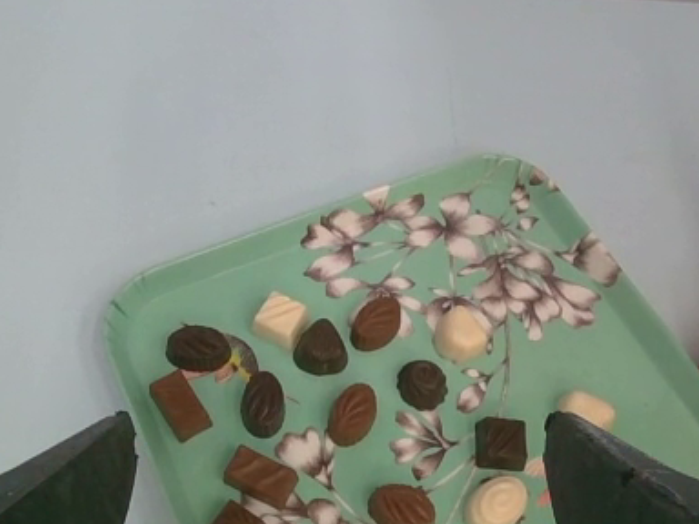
gripper has to go left to reach the green floral tray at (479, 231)? (yes/no)
Answer:
no
Can you tell me the distance from the gripper's fingers to the chocolate at (172, 393), in centimetres?
Answer:
25.2 centimeters
Along the gripper's pointing direction, how far is the fingertip plane from the green floral tray, in centimetres?
Answer:
27.5 centimeters
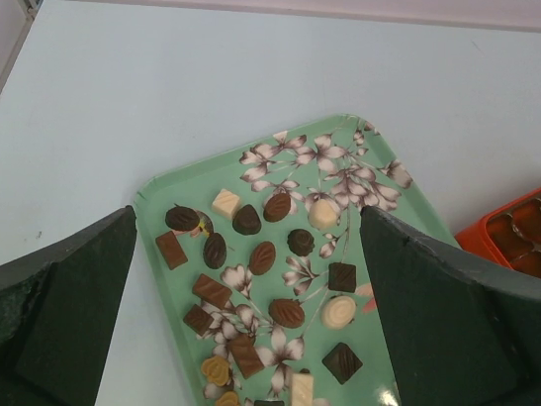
gripper has to go left to reach the chocolate at (341, 360)? (yes/no)
Answer:
no
Can you tell me the distance from the gripper's fingers to the green floral tray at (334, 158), in centimetres?
Answer:
33.9 centimeters
Along the gripper's pointing direction, how far is the fingertip plane from the chocolate at (341, 360), in centimetres?
Answer:
0.8 centimeters
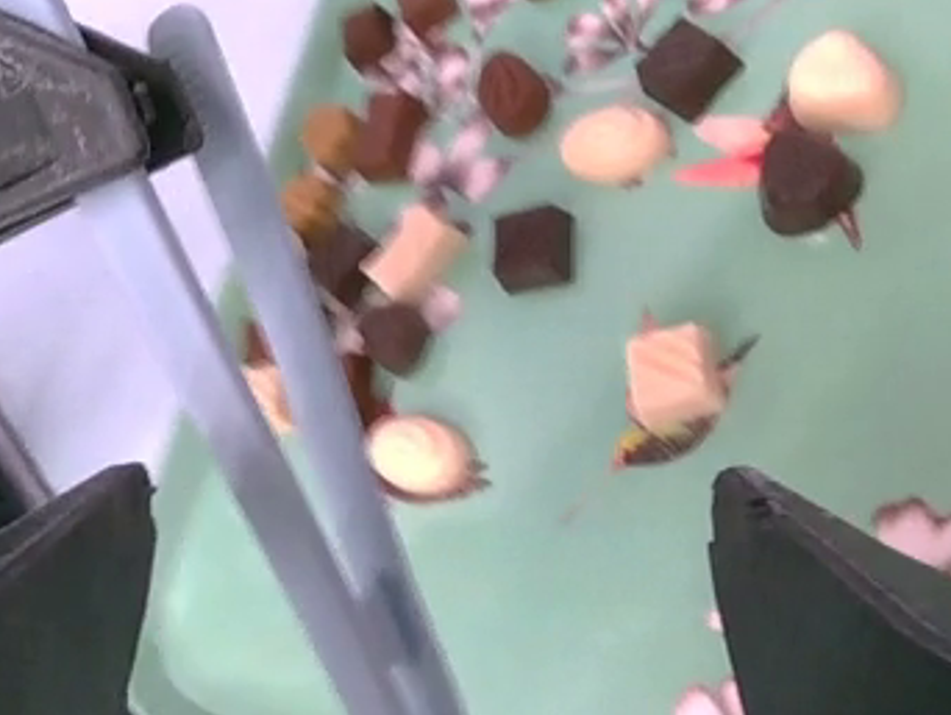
gripper has to go left to reach the chocolate at (688, 65)? (yes/no)
Answer:
no
Along the gripper's pointing direction, how far is the fingertip plane from the chocolate at (688, 65), in centimetres?
Answer:
22.1 centimeters
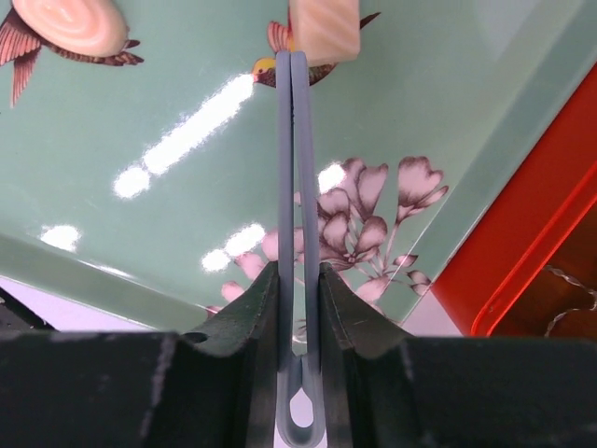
gripper has to go left to reach the cream swirl chocolate at (84, 27)? (yes/no)
Answer:
yes
Along the gripper's pointing direction, how far is the fingertip plane from the cream swirl chocolate at (84, 27), in centimetres?
Answer:
6.0 centimeters
